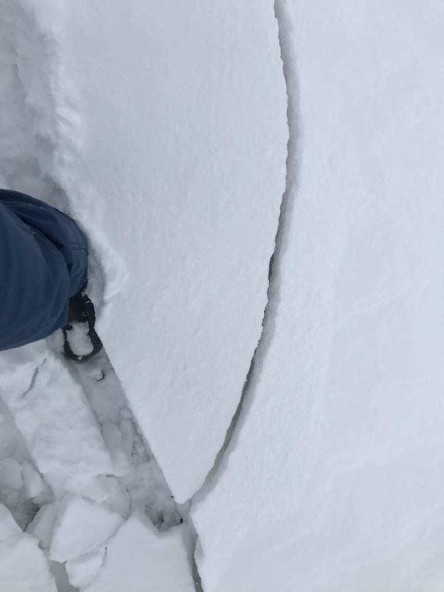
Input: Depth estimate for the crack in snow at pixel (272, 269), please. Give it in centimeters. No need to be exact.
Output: 204 cm
